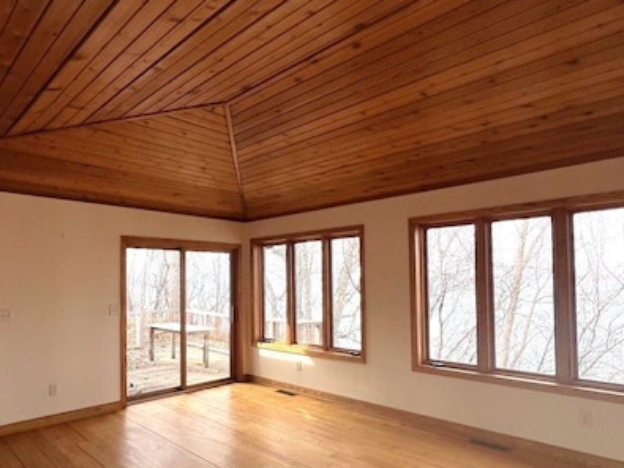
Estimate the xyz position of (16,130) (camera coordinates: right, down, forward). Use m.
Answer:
(-2.27, -0.80, 3.15)

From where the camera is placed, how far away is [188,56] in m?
2.58

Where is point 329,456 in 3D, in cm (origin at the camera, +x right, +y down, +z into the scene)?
(13, 184, 359)

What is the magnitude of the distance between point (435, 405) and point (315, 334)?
68.4 inches

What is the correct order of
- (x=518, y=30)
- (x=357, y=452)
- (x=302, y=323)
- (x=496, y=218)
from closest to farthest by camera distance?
1. (x=518, y=30)
2. (x=357, y=452)
3. (x=496, y=218)
4. (x=302, y=323)

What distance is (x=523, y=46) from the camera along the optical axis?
294cm

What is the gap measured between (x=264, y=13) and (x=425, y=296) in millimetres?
3299

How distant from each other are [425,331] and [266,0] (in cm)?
354

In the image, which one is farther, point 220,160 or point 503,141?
point 220,160

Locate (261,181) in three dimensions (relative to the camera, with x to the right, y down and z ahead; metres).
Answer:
(-0.63, -0.60, 5.24)

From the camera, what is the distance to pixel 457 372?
4387 millimetres

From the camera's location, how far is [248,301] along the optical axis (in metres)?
6.25

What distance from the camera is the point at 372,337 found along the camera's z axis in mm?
4982

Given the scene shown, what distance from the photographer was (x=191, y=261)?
569cm

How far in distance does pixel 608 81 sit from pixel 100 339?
4789 mm

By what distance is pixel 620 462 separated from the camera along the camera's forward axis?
357 centimetres

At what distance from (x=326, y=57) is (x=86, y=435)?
3.80 metres

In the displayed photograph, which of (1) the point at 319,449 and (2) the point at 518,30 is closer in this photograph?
(2) the point at 518,30

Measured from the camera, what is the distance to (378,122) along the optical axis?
3.86 meters

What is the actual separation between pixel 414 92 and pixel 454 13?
761 millimetres

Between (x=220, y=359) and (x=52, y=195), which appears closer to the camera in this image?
(x=52, y=195)

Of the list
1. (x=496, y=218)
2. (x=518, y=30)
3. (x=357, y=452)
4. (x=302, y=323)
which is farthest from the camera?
(x=302, y=323)

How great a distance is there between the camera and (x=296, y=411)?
4.78 meters
